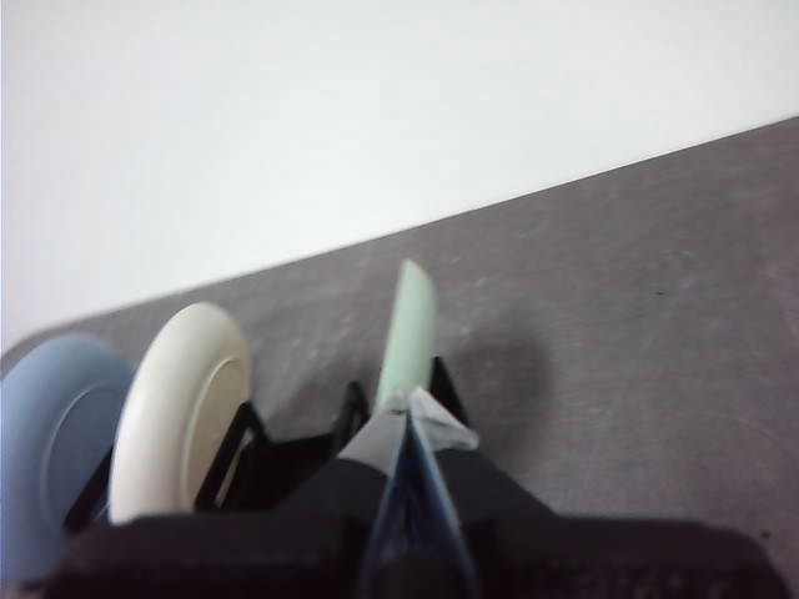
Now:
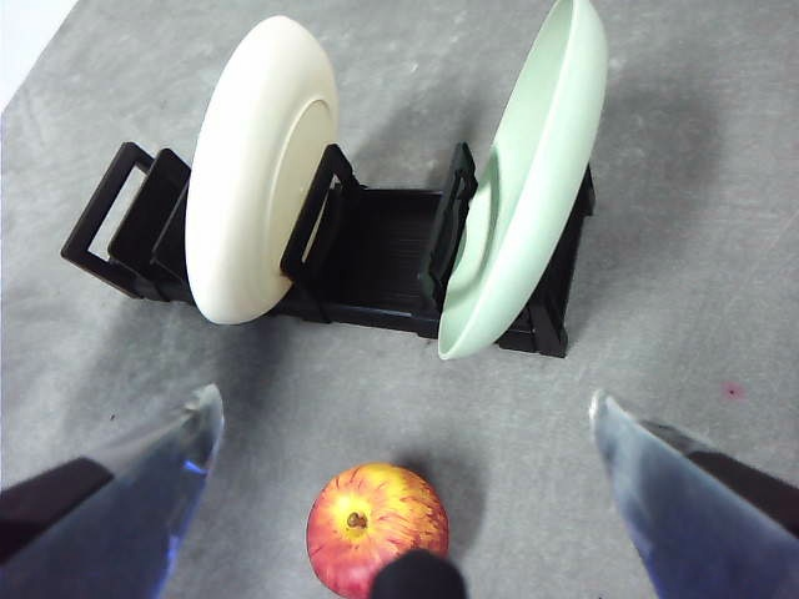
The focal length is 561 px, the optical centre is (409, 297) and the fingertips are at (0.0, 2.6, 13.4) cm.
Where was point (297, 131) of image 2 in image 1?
[216, 380]
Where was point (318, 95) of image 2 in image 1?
[233, 357]
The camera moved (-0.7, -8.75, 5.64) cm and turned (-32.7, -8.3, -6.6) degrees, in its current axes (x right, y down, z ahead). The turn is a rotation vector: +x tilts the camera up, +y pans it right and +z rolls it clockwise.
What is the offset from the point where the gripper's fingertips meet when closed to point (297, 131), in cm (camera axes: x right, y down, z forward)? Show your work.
Same point in image 1: (216, 380)
Lens distortion: small
With the camera's turn undone = (216, 380) rotated by (32.7, 8.3, 6.6) degrees = (302, 27)
Shift in y = 27 - 131 = -104 px
Pixels from centre = 27 - 297 = -270 px
Depth = (focal length × move down - pixels from centre × move ahead) / shift = (561 × (-8.75) - (-270) × 5.64) / (-104) = (-4908.75 - (-1522.8)) / (-104) = -3385.95 / (-104) = 32.6 cm
Right of the camera = (x - centre x) × depth / focal length = (297 - 409) × 32.6 / 561 = -6.5 cm
Down from the camera = (y - centre y) × depth / focal length = (131 - 297) × 32.6 / 561 = -9.6 cm
From the fingertips = (right, down, depth) - fingertips = (-6.5, -9.6, 32.6) - (0.0, 2.6, 13.4) = (-6.5, -12.2, 19.2) cm
If I closed now, would that point be between the fingertips? no
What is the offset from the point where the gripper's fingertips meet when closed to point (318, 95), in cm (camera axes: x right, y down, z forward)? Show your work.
Same point in image 1: (233, 357)
Lens distortion: small
With the camera's turn undone = (233, 357) rotated by (32.7, 8.3, 6.6) degrees = (319, 1)
Shift in y = 1 - 95 = -94 px
Pixels from centre = 1 - 297 = -296 px
Depth = (focal length × move down - pixels from centre × move ahead) / shift = (561 × (-8.75) - (-296) × 5.64) / (-94) = (-4908.75 - (-1669.44)) / (-94) = -3239.31 / (-94) = 34.5 cm
Right of the camera = (x - centre x) × depth / focal length = (318 - 409) × 34.5 / 561 = -5.6 cm
Down from the camera = (y - centre y) × depth / focal length = (95 - 297) × 34.5 / 561 = -12.4 cm
From the fingertips = (right, down, depth) - fingertips = (-5.6, -12.4, 34.5) - (0.0, 2.6, 13.4) = (-5.6, -15.0, 21.1) cm
If I closed now, would that point be between the fingertips? no
